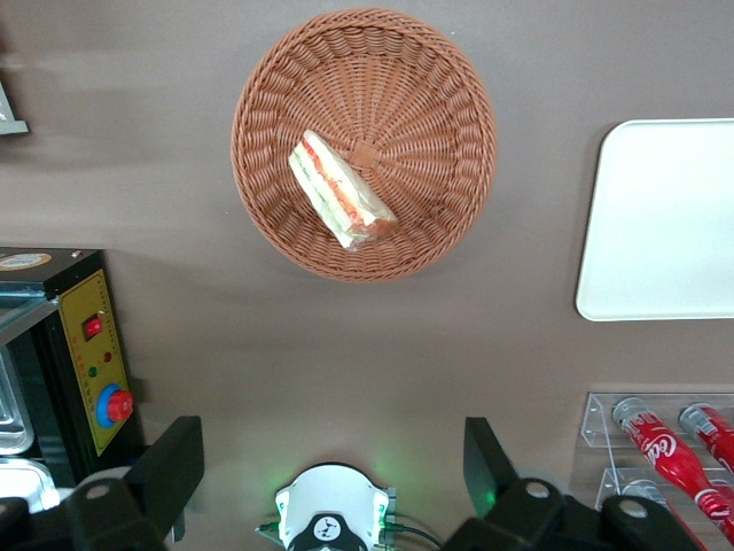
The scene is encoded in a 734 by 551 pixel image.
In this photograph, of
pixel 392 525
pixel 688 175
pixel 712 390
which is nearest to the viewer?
pixel 688 175

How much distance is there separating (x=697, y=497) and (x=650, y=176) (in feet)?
1.316

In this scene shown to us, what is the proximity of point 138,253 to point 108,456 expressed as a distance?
11.65 inches

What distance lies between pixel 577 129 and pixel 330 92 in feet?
0.978

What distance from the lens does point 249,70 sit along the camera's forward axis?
510 millimetres

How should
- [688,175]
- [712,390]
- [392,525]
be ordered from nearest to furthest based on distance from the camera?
[688,175]
[712,390]
[392,525]

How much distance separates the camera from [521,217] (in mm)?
575

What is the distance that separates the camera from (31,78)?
1.681 feet

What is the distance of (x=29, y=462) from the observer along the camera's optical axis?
571 millimetres

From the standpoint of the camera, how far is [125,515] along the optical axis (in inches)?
3.75

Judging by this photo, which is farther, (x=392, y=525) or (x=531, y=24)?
(x=392, y=525)

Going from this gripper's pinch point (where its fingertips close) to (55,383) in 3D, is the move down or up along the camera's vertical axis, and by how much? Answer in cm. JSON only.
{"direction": "down", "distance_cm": 6.8}

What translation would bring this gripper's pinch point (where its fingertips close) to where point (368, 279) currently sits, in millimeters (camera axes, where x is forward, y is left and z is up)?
(386, -10, 55)

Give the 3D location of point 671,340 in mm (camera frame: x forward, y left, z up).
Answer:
(644, -439, -86)

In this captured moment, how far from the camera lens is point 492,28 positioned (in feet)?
1.621

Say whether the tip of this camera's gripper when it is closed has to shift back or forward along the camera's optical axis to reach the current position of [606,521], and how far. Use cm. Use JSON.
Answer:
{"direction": "back", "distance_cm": 6.8}

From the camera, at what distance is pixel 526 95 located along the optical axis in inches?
20.47

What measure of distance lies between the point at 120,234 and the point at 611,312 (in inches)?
26.71

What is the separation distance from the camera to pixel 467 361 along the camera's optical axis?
0.656m

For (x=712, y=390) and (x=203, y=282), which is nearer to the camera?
(x=203, y=282)

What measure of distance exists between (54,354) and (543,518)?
57.3 centimetres

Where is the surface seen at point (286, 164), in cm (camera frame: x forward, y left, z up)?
(53.9, 10.2, 14.2)

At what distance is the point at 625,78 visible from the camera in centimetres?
51.4

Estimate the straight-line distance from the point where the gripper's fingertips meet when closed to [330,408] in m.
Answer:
0.546

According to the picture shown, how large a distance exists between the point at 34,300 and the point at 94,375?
13.8 centimetres

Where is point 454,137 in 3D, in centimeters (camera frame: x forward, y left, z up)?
(52.5, -10.0, 17.1)

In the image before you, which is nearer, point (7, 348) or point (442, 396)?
point (7, 348)
